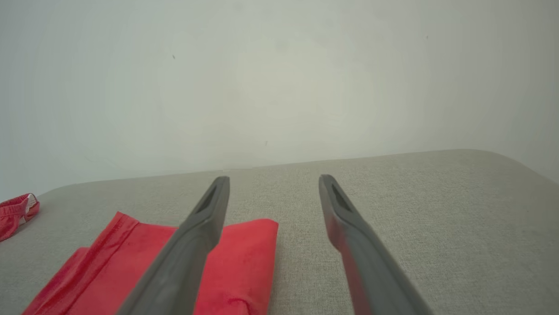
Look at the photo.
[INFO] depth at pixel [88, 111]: 26 in
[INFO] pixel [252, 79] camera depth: 22 in
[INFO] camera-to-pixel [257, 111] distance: 23 in
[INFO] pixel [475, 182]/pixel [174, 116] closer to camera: pixel [475, 182]
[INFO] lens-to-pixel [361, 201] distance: 12 in
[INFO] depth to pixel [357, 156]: 24 in
